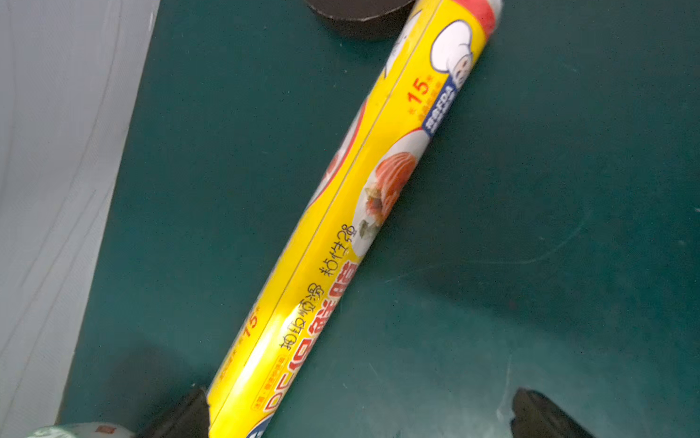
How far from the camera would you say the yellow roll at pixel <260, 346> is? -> 16.2cm
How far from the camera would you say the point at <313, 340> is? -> 16.9cm
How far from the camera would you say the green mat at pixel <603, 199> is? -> 14.6cm
